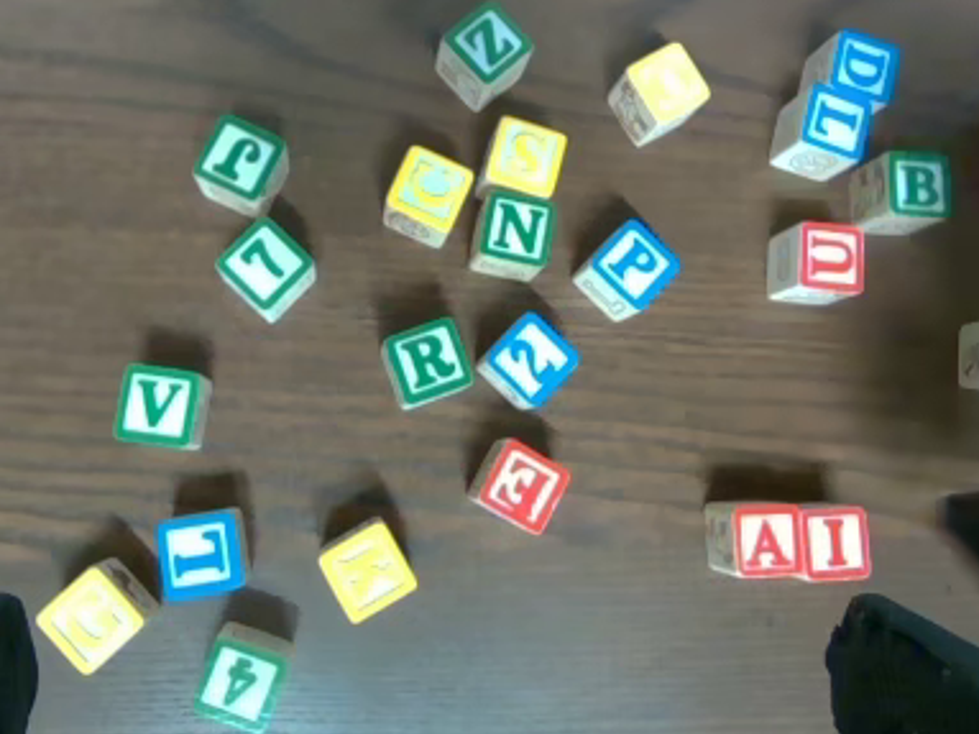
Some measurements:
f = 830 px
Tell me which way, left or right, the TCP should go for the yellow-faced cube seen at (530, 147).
right
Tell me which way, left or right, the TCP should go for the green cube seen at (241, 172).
left
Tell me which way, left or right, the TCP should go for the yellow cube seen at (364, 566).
left
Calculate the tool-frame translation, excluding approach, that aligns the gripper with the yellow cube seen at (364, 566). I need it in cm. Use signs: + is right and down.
[-2.4, 15.0]
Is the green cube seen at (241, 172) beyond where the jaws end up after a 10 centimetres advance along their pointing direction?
yes
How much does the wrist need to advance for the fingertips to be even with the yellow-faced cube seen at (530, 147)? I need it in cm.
29.1
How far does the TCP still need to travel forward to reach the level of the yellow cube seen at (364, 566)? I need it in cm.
18.9
